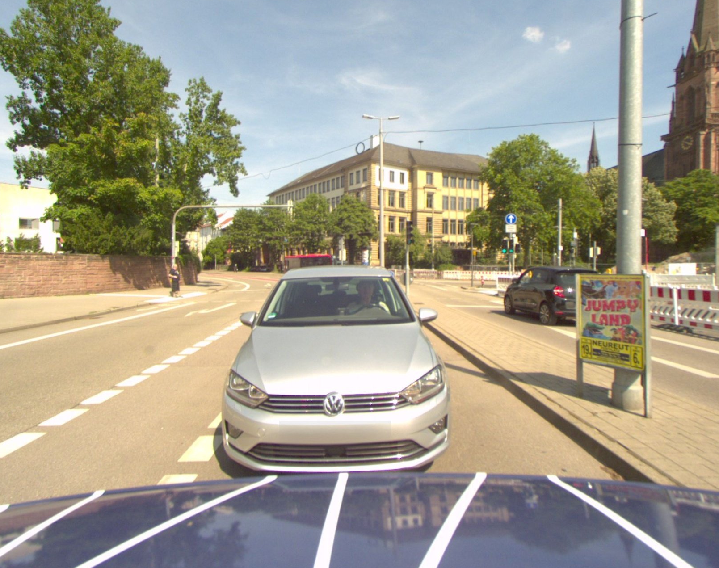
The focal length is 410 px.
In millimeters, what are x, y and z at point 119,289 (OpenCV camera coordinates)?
(-15075, 313, 24837)

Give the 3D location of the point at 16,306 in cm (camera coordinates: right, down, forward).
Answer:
(-1424, 93, 1634)

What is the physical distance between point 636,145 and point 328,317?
3.98 m

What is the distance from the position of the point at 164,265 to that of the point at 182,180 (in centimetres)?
645

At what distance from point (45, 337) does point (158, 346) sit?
3.98 m

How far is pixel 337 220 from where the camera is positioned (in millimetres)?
61351

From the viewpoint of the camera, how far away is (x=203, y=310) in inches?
641

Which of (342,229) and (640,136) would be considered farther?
(342,229)

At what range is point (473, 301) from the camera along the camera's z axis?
19300 millimetres

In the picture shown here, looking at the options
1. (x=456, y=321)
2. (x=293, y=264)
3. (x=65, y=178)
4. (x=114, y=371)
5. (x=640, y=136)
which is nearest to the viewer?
(x=640, y=136)

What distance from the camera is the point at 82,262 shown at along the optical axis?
2237 centimetres

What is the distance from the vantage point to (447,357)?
7.47 metres

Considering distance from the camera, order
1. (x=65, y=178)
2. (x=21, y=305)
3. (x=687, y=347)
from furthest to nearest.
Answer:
(x=65, y=178), (x=21, y=305), (x=687, y=347)

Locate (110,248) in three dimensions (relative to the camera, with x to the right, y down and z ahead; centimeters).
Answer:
(-1477, -210, 2338)

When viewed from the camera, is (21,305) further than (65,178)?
No

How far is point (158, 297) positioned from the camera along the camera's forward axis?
2289 cm

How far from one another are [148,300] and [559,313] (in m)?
19.2

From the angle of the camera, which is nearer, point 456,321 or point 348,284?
point 348,284

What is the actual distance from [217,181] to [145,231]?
6661 mm

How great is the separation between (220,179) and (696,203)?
8257cm

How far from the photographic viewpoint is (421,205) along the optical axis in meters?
72.8

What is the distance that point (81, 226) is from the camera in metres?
22.8

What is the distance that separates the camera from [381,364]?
318 cm
